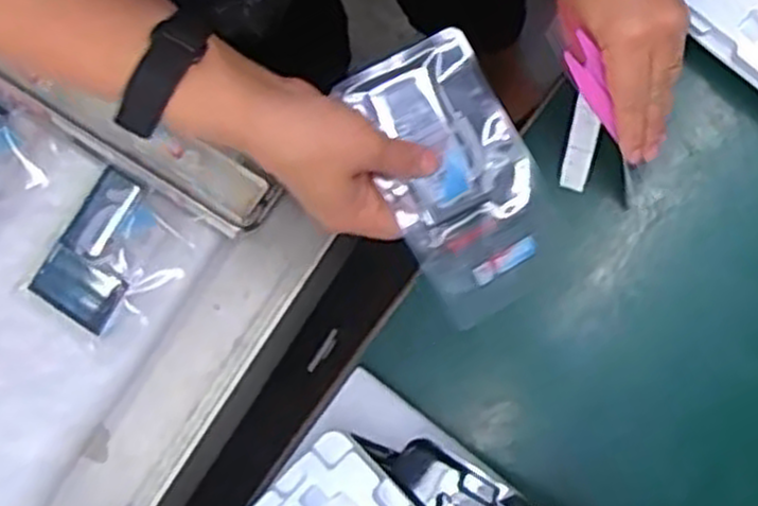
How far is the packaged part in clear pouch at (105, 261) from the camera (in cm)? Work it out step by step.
Edge pixels: (147, 189), (64, 315)
Real size ≈ 10.0 cm
Apparent size = √((147 − 64)² + (315 − 189)²) = 151 px
Focal length ≈ 820 px
Depth = focal length × real size ÷ apparent size = 820 × 10.0 ÷ 151 = 54.3 cm
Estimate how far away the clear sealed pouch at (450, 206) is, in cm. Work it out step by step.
Edge pixels: (394, 54), (519, 297)
Real size ≈ 17.0 cm
Apparent size = √((519 − 394)² + (297 − 54)²) = 273 px
Depth = focal length × real size ÷ apparent size = 820 × 17.0 ÷ 273 = 51.1 cm
